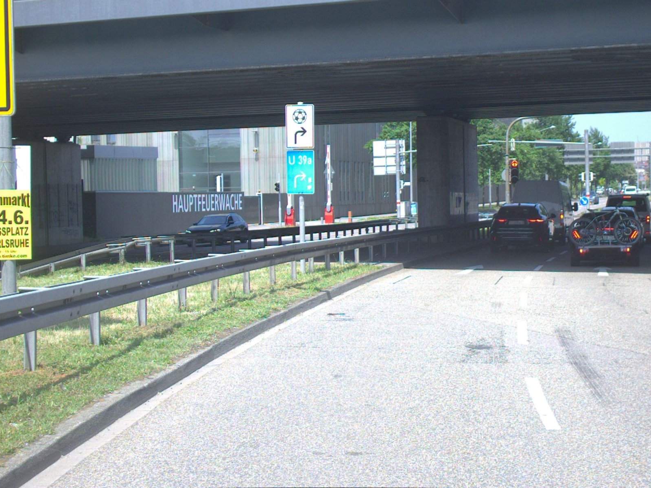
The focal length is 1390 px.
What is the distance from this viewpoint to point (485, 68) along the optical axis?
35307mm

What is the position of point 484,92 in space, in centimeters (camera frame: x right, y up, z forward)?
(495, 466, 4330)

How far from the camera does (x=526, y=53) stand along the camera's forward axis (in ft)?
104

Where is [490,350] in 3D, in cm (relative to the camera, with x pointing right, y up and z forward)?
(186, -119, 1570)

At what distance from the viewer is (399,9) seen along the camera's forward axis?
33.3m

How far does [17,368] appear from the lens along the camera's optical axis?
1236 centimetres

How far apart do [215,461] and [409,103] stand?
40293 mm

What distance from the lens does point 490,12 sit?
32390mm

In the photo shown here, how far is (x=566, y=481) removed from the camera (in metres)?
8.34

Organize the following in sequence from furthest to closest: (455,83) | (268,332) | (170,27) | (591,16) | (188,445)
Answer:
(455,83) → (170,27) → (591,16) → (268,332) → (188,445)

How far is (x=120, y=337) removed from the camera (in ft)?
49.8

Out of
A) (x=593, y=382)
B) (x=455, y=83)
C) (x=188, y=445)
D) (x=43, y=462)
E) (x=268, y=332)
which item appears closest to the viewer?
(x=43, y=462)

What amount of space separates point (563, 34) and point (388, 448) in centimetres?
2368

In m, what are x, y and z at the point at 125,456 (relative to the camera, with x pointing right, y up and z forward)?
(-1.28, -1.35, 8.93)

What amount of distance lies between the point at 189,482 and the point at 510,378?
19.0 ft

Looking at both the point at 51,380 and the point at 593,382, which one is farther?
the point at 593,382

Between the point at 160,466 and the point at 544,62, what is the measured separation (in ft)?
86.8

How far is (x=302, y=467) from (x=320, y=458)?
0.30 meters

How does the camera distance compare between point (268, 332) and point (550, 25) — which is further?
point (550, 25)

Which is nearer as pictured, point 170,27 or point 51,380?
point 51,380

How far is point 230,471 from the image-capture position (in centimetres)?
852

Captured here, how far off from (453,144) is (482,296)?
1092 inches

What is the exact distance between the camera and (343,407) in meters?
11.1
